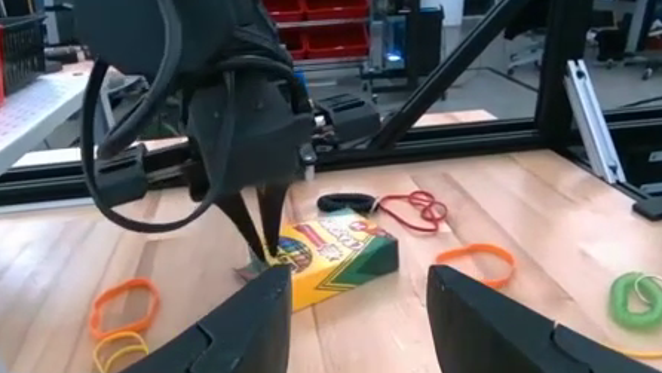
Distance of the point at <658, 72> from camera < 800 cm? (yes/no) yes
Distance of the point at <245, 12> from camera < 50 cm? (yes/no) yes
Distance of the point at <334, 51> from camera < 800 cm? (yes/no) yes
Distance of the point at <615, 85> from camera < 540 cm? (yes/no) yes
Distance of the point at <356, 3> from camera < 760 cm? (yes/no) yes
